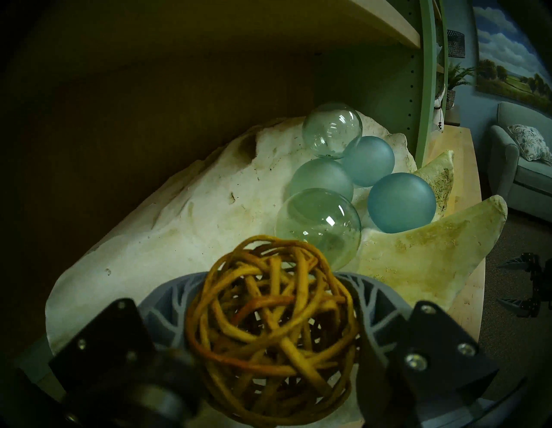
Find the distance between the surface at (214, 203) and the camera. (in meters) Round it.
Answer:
About 0.26 meters.
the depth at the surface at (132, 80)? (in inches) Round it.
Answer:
About 9 inches.
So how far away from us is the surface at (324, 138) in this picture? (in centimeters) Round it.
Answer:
Its depth is about 34 centimeters.
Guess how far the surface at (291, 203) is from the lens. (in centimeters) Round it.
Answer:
It's roughly 26 centimeters from the lens.
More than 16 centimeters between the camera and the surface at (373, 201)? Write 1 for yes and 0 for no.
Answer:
1
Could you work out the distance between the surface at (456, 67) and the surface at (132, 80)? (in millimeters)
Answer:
About 2440 millimeters, straight-line.
